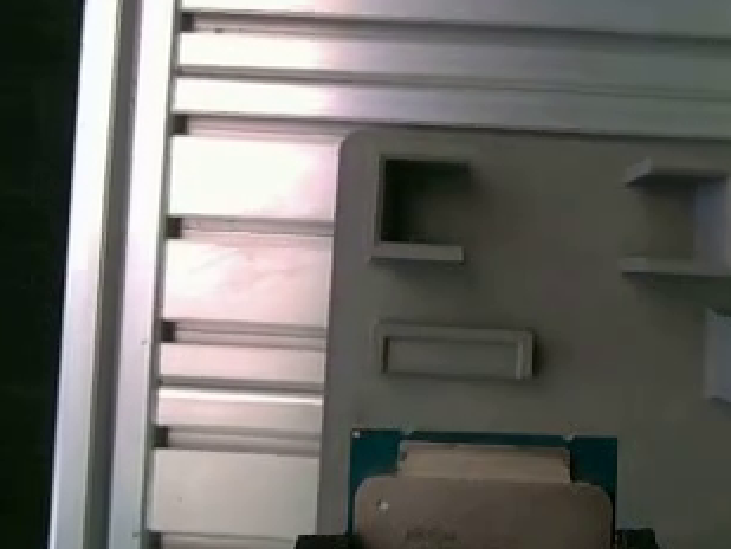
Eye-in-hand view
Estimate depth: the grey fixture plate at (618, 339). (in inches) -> 13.7 inches
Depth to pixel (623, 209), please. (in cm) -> 34.8 centimetres
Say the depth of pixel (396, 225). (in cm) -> 35.3 centimetres
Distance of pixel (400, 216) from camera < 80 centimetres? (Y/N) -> Y
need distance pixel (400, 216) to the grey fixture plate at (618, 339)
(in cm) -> 9.3 centimetres
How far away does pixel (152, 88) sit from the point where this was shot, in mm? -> 365 millimetres
